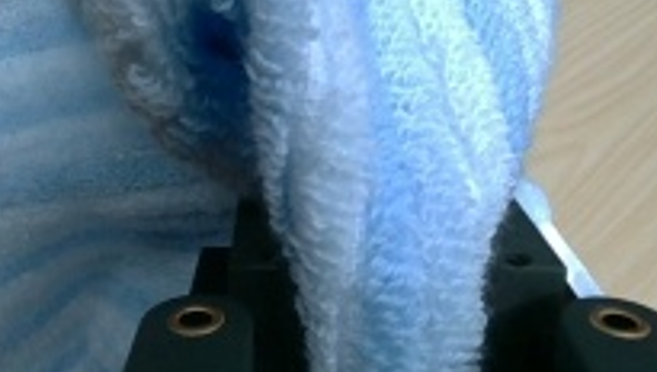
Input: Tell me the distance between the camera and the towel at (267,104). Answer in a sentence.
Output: Measured from the camera, the towel at (267,104) is 3.2 inches away.
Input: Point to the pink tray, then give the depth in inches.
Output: This image doesn't seem to have a pink tray in it.
